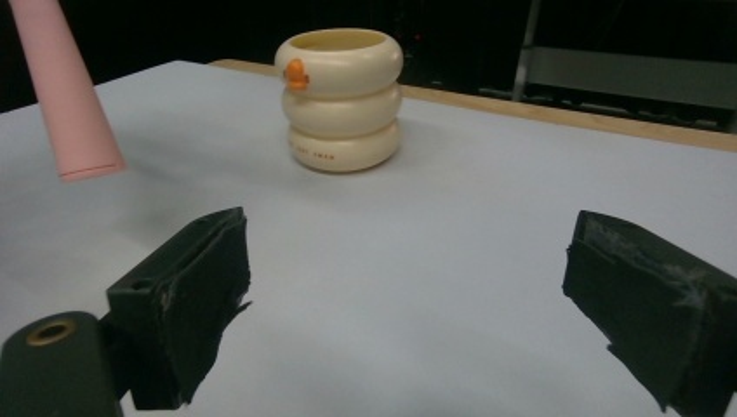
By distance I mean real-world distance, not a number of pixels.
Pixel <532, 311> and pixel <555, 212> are 9.7cm apart.
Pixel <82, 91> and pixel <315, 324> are 17.8cm apart.
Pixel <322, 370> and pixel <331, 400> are 1.5cm apart.
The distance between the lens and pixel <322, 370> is 17.9cm.
